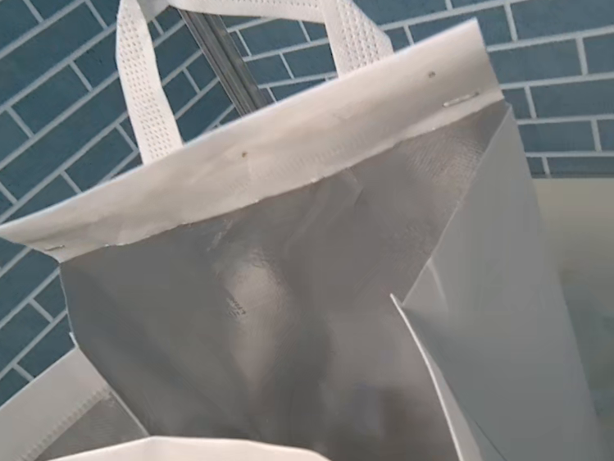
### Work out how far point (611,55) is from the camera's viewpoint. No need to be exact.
51 cm

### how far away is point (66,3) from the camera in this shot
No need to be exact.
73 cm

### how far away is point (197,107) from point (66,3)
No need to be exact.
20 cm

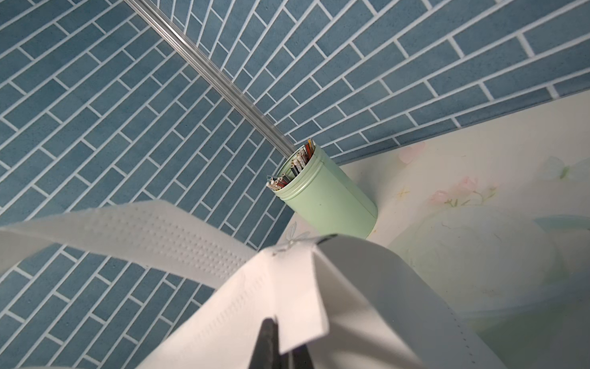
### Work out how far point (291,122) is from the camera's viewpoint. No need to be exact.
76 cm

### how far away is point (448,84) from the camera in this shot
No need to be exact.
45 cm

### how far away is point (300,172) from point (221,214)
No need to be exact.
38 cm

